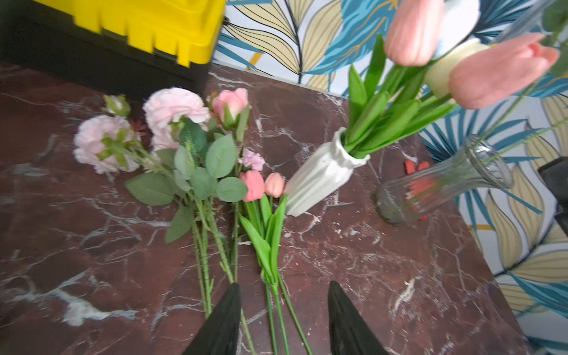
The white vase - right of the hand or not? Yes or no?
Yes.
In this picture, the white tulip located at x=436, y=79 is left of the gripper or right?
right
wrist view, fingers at the white tulip located at x=436, y=79, up or down?
up
if the hand moves 30 cm straight ahead, does it still fall short of the thin green stem located at x=282, y=286
Yes or no?
No.
